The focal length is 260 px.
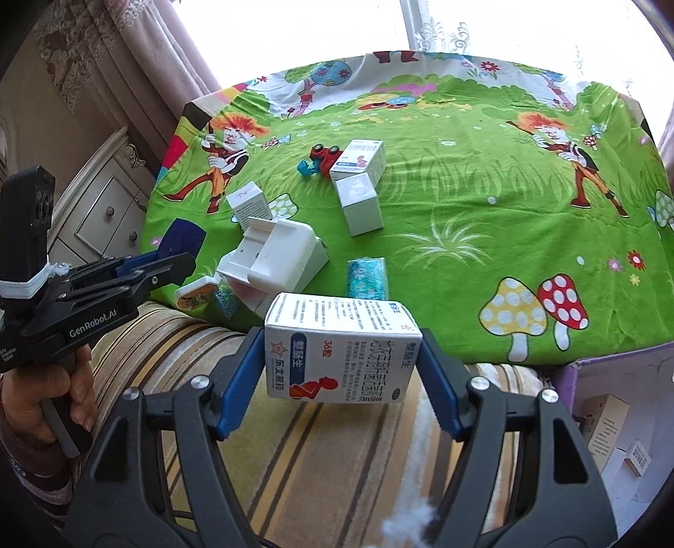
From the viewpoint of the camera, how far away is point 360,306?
0.423 ft

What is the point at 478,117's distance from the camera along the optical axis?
1.138 feet

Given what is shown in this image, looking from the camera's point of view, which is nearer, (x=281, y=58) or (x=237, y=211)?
(x=237, y=211)

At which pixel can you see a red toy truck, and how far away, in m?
(324, 158), 0.315 m

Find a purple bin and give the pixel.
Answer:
(572,378)

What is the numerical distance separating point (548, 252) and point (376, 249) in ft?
0.59

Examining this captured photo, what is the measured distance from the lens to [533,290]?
184 mm

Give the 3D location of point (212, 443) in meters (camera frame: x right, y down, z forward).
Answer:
(-0.035, 0.049, 0.050)

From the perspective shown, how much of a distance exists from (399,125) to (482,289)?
0.30 metres

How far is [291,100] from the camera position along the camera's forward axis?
52.7 cm

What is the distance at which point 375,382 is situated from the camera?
0.11 m

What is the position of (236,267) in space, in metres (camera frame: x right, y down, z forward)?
(-0.098, 0.005, 0.228)

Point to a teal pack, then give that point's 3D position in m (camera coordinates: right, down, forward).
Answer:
[366, 278], at (0.020, 0.013, 0.205)

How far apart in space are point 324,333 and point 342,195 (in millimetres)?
166

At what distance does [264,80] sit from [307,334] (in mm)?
706

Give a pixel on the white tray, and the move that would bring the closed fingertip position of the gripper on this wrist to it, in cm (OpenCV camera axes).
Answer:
(274, 261), offset (-5.4, -3.7, 6.9)

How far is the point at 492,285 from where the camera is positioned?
7.88 inches

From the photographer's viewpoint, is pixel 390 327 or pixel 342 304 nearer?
pixel 390 327

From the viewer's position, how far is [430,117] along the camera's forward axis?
36.9cm

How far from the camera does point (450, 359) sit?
8.9 cm

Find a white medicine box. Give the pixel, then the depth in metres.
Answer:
(341, 347), 0.102 metres

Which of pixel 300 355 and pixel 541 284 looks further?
pixel 541 284

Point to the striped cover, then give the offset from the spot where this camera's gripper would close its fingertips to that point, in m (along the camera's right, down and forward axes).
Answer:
[320,463], offset (-0.012, 0.064, -0.030)
